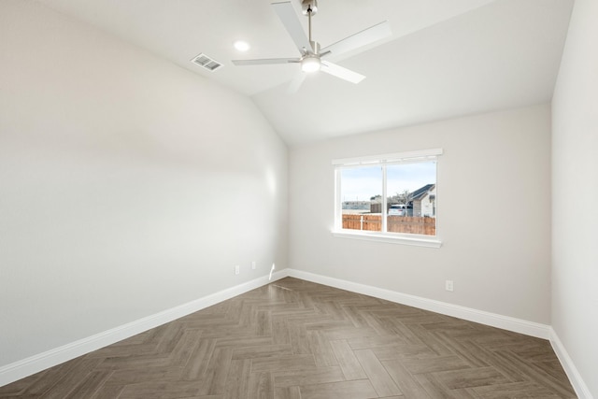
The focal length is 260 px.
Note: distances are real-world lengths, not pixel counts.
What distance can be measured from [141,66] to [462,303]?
4.44m

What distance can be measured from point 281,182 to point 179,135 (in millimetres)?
1945

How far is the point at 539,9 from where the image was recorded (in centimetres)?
196

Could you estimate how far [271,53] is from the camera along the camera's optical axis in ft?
8.82

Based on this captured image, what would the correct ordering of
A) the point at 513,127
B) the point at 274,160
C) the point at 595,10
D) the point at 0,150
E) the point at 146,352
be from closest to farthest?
the point at 595,10 < the point at 0,150 < the point at 146,352 < the point at 513,127 < the point at 274,160

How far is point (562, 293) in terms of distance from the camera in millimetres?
2219

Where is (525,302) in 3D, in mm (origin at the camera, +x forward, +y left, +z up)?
(2689, -2363, -1072)

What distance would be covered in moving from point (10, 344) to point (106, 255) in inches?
32.8

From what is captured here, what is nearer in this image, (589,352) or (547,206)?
(589,352)

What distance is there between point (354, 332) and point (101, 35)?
3840 mm

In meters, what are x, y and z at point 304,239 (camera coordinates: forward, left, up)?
(4.53, -0.09, -0.71)

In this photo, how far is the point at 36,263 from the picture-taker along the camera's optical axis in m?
2.06

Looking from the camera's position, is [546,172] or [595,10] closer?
[595,10]

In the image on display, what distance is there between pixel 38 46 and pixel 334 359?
11.7ft

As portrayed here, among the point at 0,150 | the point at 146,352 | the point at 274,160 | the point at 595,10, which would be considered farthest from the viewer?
the point at 274,160

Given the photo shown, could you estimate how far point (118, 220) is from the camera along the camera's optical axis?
8.28 feet

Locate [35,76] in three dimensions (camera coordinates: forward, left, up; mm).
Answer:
(2072, 2121, 991)

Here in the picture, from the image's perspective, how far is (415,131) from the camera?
11.1ft

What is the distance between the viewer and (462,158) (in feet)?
10.0

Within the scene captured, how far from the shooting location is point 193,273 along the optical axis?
10.5 feet

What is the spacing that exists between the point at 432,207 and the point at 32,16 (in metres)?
4.39

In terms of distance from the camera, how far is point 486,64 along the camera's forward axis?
8.09ft

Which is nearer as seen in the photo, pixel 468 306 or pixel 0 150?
pixel 0 150
